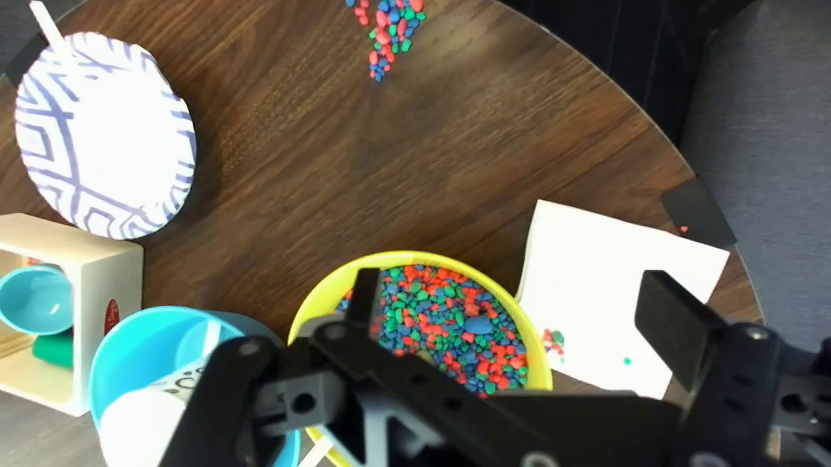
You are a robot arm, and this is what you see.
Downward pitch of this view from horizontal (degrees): 72
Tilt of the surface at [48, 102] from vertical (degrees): 24
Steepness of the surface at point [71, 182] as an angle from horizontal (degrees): 62
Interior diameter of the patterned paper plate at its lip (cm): 14
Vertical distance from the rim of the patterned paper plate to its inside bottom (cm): 3
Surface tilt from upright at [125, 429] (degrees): 88
